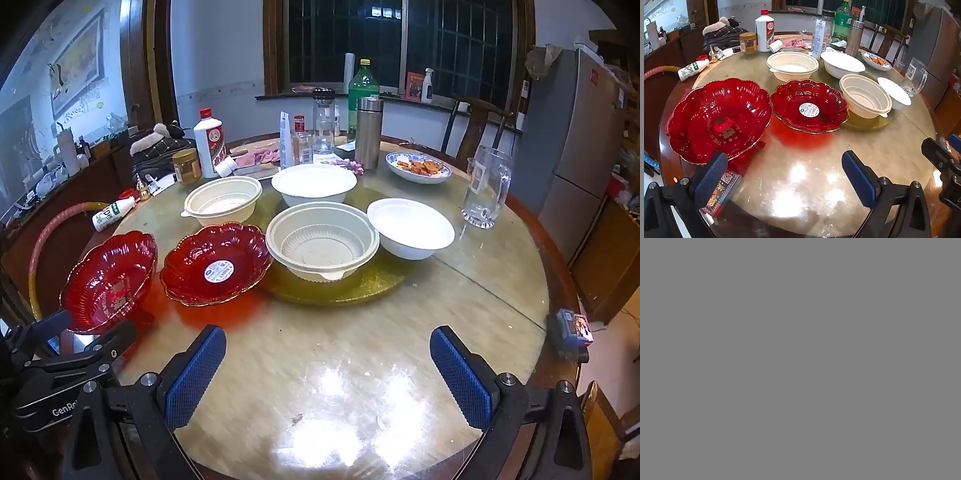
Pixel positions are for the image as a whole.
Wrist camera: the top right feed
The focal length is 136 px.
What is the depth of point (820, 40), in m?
0.438
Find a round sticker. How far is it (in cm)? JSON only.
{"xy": [809, 105], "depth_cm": 29.7}
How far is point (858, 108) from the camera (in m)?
0.254
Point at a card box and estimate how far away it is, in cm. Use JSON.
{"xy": [720, 190], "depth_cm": 16.8}
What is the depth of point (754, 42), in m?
0.490
